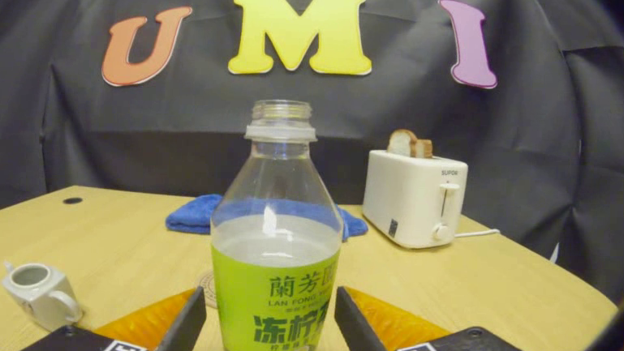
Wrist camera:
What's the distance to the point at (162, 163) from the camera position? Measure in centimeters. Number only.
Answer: 64.2
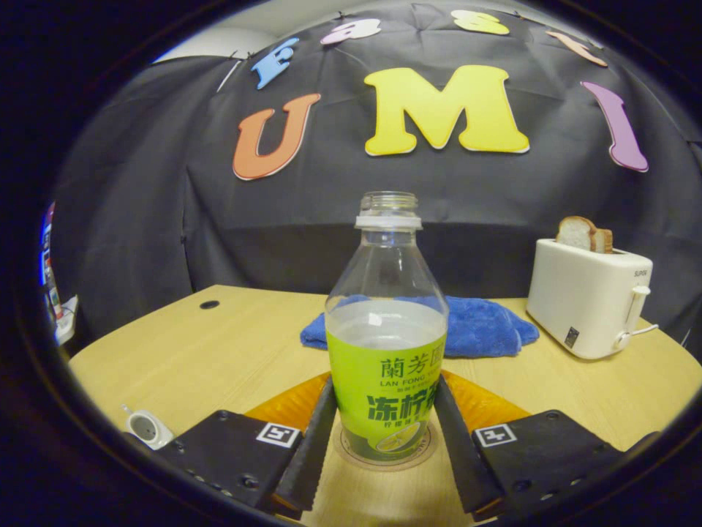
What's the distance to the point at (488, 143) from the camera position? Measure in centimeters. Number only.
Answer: 36.2
